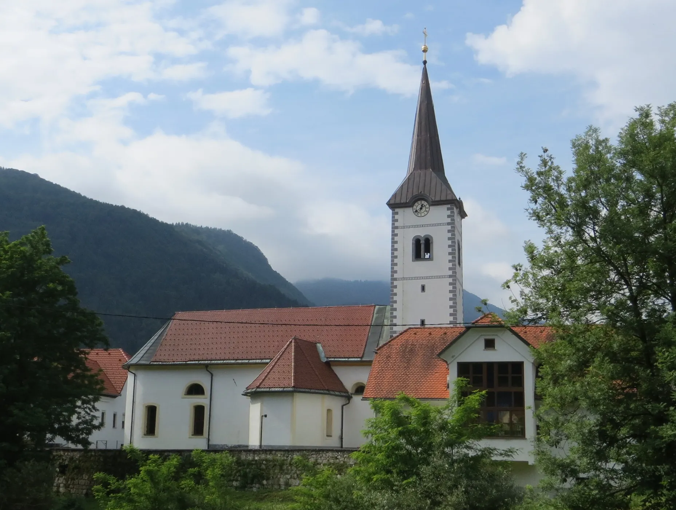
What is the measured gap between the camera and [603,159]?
21141mm

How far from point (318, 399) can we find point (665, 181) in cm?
2112

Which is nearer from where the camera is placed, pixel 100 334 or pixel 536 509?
pixel 536 509

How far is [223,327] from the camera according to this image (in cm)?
4384

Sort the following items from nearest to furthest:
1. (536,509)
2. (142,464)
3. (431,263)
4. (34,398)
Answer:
(536,509) < (142,464) < (34,398) < (431,263)

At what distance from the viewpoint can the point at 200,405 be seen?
137ft

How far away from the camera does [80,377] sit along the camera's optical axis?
30.4 meters

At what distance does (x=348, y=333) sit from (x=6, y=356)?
18196 millimetres

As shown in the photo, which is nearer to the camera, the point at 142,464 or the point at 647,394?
the point at 647,394

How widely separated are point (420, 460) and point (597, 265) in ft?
22.4

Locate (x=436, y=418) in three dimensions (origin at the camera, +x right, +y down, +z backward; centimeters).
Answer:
(257, 427, -2067)

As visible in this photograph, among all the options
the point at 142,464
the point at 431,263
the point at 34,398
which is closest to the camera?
the point at 142,464

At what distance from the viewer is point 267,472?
2795 centimetres

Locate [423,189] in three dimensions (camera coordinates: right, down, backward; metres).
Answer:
(4.80, -3.65, -44.47)

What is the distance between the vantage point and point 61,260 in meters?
30.9

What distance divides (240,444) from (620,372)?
25.0 metres

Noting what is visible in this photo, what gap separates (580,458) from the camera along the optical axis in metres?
19.4

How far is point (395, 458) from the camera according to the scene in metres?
20.3

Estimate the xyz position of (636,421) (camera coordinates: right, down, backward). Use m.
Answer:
(7.18, 4.01, -19.08)

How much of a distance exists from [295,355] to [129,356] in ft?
103

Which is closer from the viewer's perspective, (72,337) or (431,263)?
(72,337)

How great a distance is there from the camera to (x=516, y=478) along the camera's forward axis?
27422mm

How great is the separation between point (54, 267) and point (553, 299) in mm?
18935
